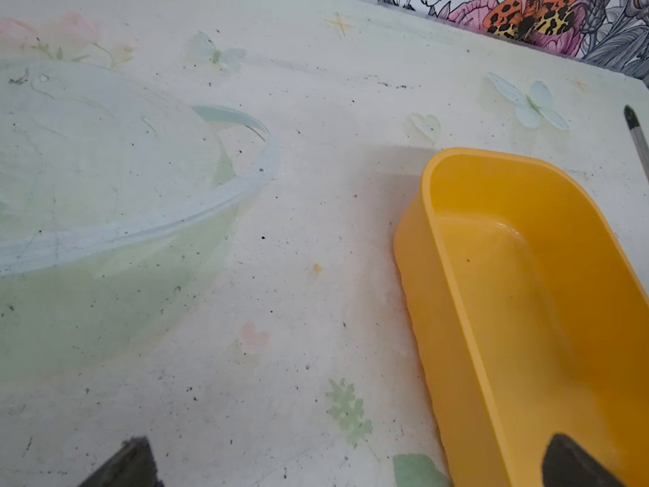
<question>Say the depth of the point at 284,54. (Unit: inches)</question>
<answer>14.3 in</answer>
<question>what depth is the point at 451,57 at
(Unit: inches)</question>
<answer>17.9 in</answer>
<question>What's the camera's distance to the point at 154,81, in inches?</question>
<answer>11.8 in</answer>
